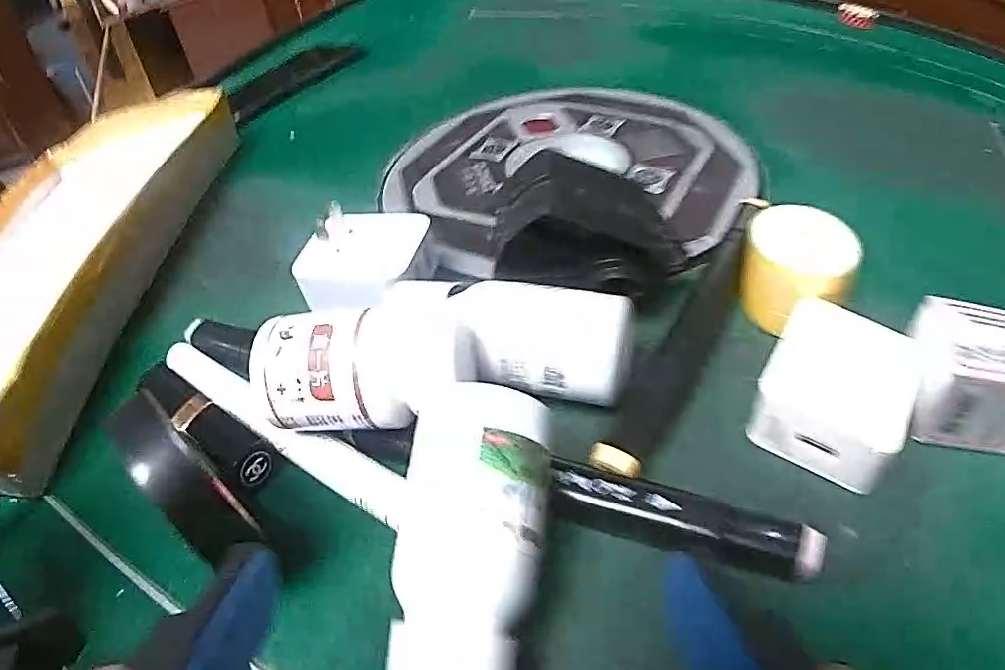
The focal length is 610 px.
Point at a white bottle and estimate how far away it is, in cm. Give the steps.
Position in the image: (472, 527)
Opposite edges: (396, 545), (537, 569)
Size in pixels = √((537 − 396)² + (569 − 545)²) = 143 px
True size ≈ 3.5 cm
Distance = focal length × true size / size in pixels = 610 × 3.5 / 143 = 14.9 cm
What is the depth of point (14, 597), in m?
0.185
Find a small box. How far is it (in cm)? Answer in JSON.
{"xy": [837, 388], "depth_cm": 16.2}
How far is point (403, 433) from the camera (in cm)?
19.5
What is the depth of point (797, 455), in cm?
17.4
